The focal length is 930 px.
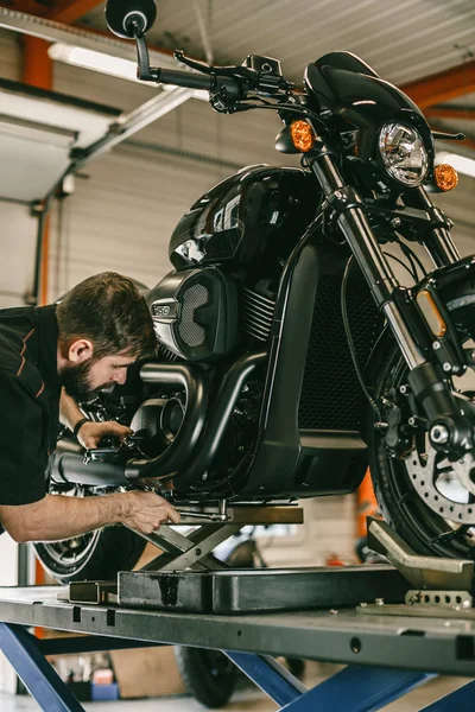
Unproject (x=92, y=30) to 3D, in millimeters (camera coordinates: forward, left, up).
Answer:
(8477, 1322, 2963)

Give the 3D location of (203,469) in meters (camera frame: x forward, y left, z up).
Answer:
(2.66, 0.10, -0.32)

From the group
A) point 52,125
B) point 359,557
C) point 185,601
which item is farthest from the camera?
point 359,557

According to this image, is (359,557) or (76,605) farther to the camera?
(359,557)

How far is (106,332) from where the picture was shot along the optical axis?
104 inches

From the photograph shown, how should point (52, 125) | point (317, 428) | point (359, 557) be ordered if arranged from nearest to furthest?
point (317, 428)
point (52, 125)
point (359, 557)

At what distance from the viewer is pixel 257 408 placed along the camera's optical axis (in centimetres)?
268

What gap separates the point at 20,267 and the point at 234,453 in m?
5.04

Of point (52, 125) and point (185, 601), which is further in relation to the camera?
point (52, 125)

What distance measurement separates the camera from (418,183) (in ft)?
8.28

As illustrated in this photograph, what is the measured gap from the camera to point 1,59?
8.14 metres

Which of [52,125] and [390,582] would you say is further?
[52,125]

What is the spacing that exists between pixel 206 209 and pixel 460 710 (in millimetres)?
1615

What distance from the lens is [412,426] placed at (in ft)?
7.61

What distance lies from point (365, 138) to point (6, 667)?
5503 mm

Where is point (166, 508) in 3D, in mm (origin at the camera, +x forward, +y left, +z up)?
(2492, 189, -408)

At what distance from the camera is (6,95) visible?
5.70 m

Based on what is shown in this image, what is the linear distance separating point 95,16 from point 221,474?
6.73 metres

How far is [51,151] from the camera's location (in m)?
6.46

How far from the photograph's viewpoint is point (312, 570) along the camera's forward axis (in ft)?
7.78

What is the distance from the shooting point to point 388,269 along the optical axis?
2.31m

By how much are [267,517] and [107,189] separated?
259 inches

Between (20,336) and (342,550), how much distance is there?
27.9 ft
